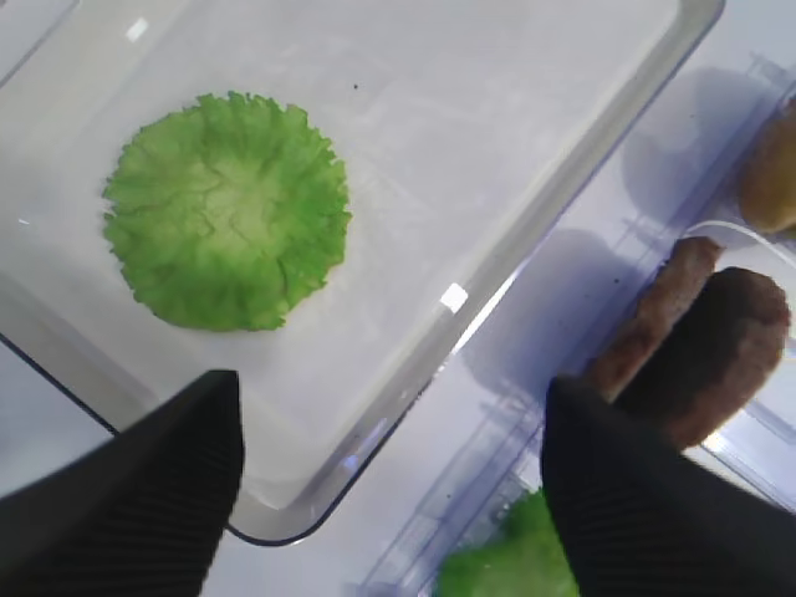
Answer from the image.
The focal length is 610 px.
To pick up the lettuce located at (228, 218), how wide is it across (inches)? ~4.4 in
